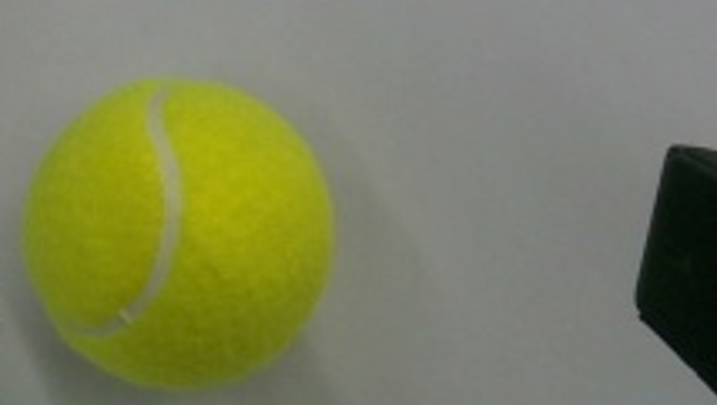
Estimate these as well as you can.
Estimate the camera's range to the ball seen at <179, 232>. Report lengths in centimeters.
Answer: 12.8
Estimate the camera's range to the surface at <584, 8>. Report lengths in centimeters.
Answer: 24.6
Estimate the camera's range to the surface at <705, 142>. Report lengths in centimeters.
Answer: 23.4
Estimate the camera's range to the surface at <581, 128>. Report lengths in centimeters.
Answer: 22.7
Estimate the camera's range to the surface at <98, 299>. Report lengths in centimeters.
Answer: 12.9
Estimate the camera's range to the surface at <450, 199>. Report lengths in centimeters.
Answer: 21.0
